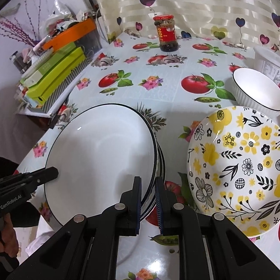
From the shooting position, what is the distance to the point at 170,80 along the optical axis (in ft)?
0.941

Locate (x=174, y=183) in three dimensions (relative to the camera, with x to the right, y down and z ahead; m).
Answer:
(0.049, 0.061, 0.177)

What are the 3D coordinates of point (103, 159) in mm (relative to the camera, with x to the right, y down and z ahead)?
(-50, 26, 175)

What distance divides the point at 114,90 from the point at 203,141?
0.840 ft

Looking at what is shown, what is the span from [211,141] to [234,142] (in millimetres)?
43

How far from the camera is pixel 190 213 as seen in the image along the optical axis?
2.56 inches

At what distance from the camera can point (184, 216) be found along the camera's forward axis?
0.064 m

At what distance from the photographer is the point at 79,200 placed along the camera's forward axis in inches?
5.94

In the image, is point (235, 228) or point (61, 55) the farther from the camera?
point (61, 55)

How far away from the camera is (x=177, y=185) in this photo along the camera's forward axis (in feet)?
0.572

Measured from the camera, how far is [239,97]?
165 millimetres

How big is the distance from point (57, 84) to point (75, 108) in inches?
7.70

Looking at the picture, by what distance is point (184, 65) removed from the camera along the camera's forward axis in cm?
30.7

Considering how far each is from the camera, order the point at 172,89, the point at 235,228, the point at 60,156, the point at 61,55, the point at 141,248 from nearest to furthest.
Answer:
the point at 235,228, the point at 141,248, the point at 60,156, the point at 172,89, the point at 61,55

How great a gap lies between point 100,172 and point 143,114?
13.9 cm

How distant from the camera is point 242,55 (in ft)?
0.954

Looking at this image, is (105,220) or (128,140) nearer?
(105,220)

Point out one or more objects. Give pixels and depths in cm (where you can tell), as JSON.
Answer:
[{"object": "red-lidded jar", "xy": [167, 35], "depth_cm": 31.5}, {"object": "white plate", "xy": [103, 150], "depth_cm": 17.9}, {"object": "white tub", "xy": [271, 60]}, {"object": "yellow flowered plate", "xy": [242, 168], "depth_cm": 14.7}]
